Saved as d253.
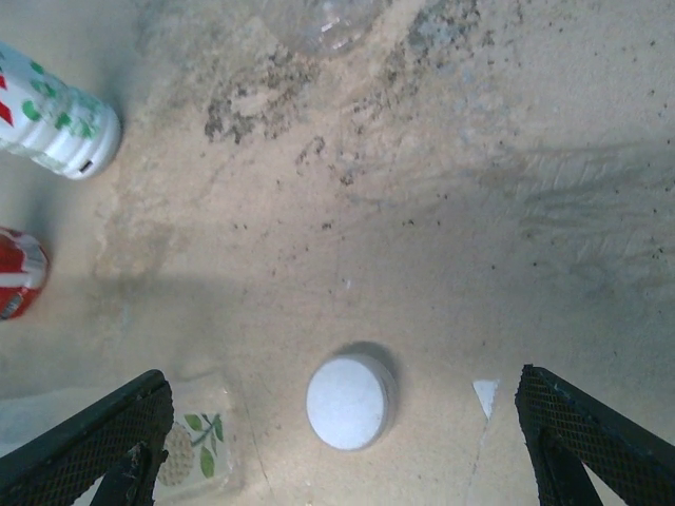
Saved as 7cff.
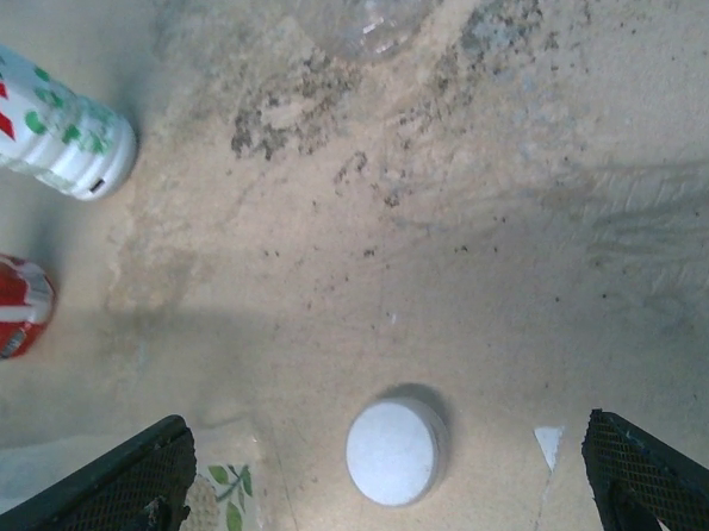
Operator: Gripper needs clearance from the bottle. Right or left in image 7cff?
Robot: right
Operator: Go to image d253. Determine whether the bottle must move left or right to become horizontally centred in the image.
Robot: right
